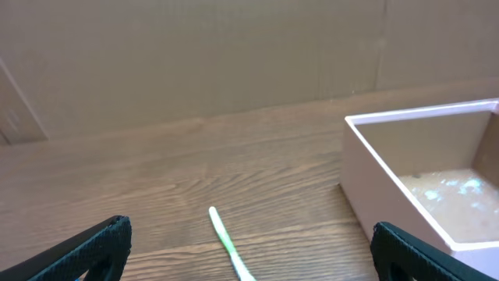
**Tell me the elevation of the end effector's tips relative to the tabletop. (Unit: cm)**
16.8 centimetres

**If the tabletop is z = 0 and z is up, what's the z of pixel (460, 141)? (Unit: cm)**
5.0 centimetres

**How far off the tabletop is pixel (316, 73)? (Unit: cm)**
6.7 centimetres

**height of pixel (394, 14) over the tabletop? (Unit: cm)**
17.2 centimetres

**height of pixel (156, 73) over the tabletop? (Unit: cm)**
11.9 centimetres

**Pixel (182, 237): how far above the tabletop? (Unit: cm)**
0.0 centimetres

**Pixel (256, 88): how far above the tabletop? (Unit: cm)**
5.1 centimetres

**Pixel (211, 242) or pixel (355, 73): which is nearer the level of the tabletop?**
pixel (211, 242)

